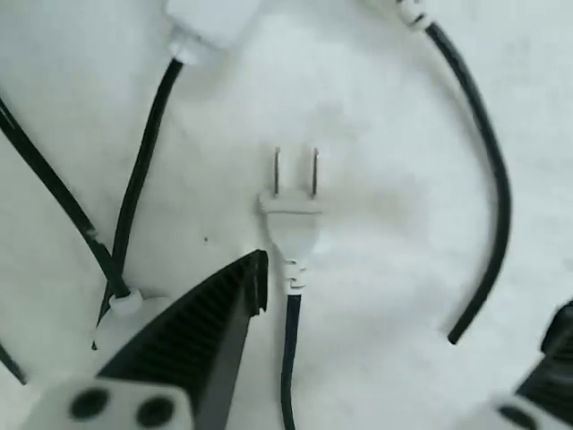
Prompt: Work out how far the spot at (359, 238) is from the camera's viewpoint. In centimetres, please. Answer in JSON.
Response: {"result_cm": 15.1}

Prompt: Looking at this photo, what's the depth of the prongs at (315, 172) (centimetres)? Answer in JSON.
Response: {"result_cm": 14.1}

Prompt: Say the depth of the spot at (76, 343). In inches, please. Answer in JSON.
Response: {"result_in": 7.4}

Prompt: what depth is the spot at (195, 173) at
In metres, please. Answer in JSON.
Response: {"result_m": 0.146}

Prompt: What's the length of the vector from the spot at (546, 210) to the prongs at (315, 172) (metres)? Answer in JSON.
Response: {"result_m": 0.080}

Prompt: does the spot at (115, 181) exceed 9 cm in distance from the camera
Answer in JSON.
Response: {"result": true}

